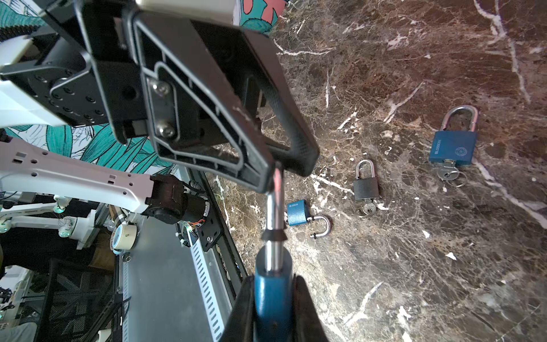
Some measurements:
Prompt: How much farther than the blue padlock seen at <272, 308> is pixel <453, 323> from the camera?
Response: 4.9 inches

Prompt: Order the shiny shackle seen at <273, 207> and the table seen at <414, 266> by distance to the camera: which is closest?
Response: The shiny shackle

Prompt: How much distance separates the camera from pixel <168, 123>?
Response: 3.9 inches

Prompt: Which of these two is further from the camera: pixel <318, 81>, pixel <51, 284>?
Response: Pixel <51, 284>

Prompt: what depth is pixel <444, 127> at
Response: 9.6 inches

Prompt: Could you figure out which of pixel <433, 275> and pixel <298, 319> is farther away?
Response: Pixel <433, 275>

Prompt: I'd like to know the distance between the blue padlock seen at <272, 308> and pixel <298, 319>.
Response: 0.4 inches

